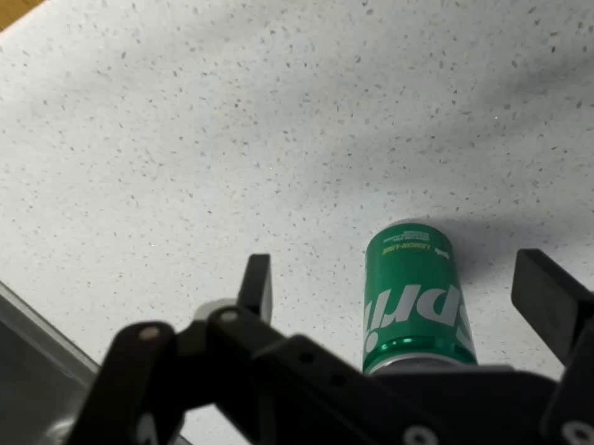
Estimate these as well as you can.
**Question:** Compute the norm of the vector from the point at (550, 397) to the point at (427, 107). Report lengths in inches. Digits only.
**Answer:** 6.9

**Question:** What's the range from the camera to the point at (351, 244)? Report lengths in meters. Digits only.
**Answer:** 0.290

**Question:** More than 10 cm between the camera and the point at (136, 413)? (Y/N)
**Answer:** N.

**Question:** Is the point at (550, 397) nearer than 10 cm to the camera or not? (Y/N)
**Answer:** Y.

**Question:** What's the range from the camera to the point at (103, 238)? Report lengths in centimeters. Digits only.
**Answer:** 32.0

